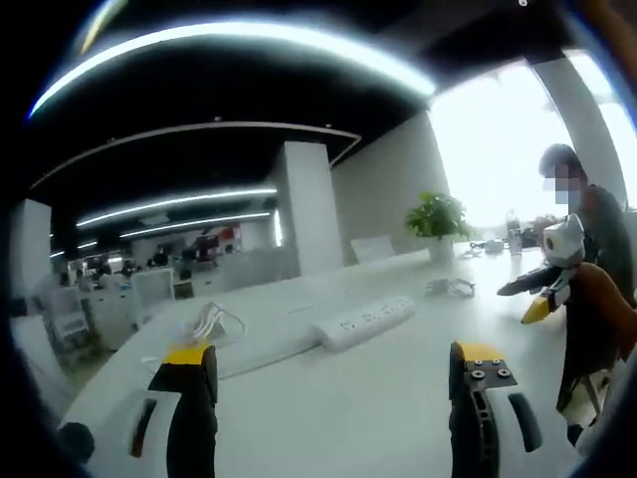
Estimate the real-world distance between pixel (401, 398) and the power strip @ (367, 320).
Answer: 0.180m.
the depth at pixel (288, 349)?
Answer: 0.325m.
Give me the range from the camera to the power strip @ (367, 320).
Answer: 0.342m.
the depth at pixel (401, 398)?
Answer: 0.165m.
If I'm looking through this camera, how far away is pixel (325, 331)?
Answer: 0.318m.
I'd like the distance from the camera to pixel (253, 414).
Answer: 0.162m.
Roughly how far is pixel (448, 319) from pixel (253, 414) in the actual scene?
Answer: 0.340m.
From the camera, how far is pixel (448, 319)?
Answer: 0.321m.
